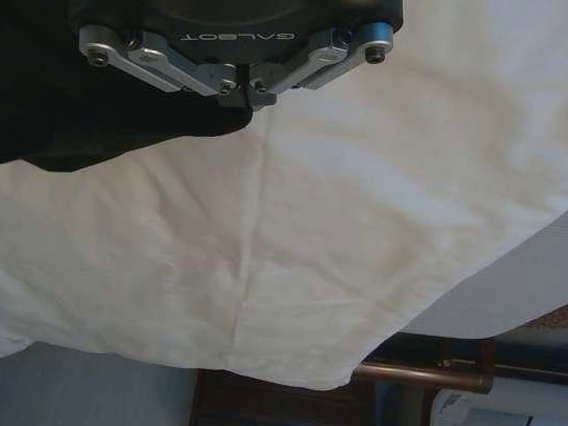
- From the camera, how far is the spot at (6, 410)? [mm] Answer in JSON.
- {"estimate_mm": 2866}
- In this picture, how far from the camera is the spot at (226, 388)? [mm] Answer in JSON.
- {"estimate_mm": 2641}
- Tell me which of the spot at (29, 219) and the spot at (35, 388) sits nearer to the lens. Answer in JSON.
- {"estimate": "spot at (29, 219)"}
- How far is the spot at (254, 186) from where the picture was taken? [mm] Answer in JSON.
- {"estimate_mm": 347}
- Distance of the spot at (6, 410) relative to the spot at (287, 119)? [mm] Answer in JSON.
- {"estimate_mm": 3530}
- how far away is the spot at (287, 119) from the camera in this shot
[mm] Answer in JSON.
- {"estimate_mm": 282}
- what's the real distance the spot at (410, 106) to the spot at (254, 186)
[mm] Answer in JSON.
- {"estimate_mm": 141}
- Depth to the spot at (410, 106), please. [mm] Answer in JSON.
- {"estimate_mm": 270}
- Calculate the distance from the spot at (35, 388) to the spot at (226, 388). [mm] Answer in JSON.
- {"estimate_mm": 1462}
